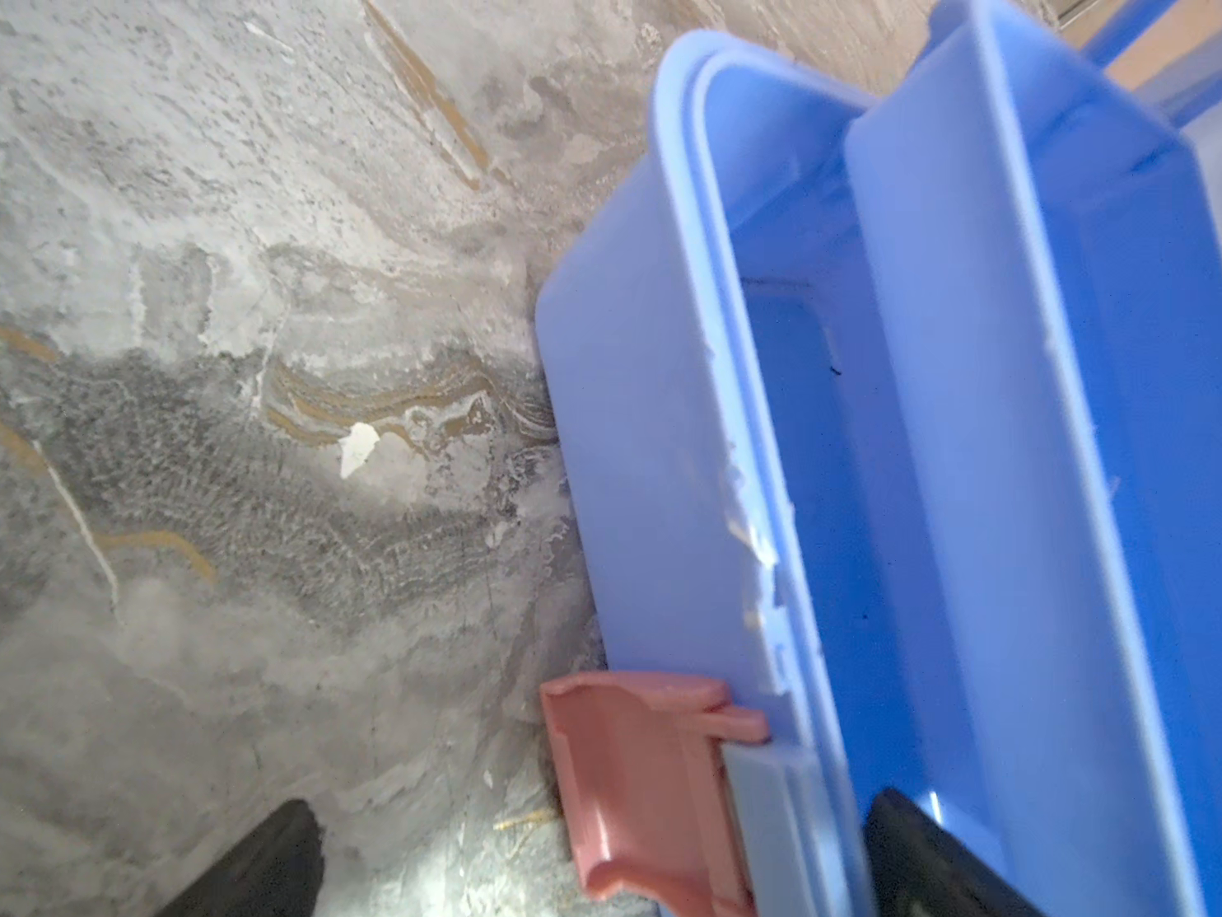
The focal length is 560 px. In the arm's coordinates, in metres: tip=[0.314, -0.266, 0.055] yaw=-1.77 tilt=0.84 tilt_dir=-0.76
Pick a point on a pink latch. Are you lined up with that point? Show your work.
Pink latch: at (636, 788)
Going straight down, the gripper lands at: (485, 774)
Gap right in the image ≈ 0.022 m
Gap up in the image ≈ 0.000 m
Image right, in the arm's axes = (cos(yaw), sin(yaw)) = (cos(-1.77), sin(-1.77)) = (-0.198, -0.980)
Image up, in the arm's axes = (-sin(yaw), cos(yaw)) = (0.980, -0.198)
Move = gap right × image right + gap up × image up = 0.022 × (-0.198, -0.980) + 0.000 × (0.980, -0.198) = (-0.004, -0.022) m
Target = tip + move = (0.314, -0.266) + (-0.004, -0.022) = (0.310, -0.288) m
Distance to move = √((-0.004)² + (-0.022)²) = 0.022 m
Lined up (within 0.02 m)? 0.022 ≥ 0.02, so no
